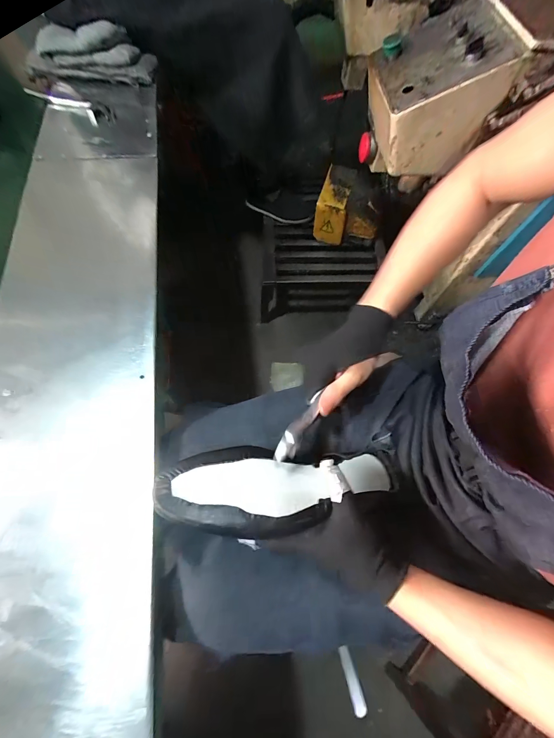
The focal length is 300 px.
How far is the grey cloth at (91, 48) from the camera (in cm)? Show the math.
Edge pixels: (28, 53), (157, 64)
True span ≈ 28.0 cm
Span in pixels = sqrt((157 - 28)^2 + (64 - 53)^2) = 129 px
Distance = focal length * true span / span in pixels = 300 * 28.0 / 129 = 65.1 cm
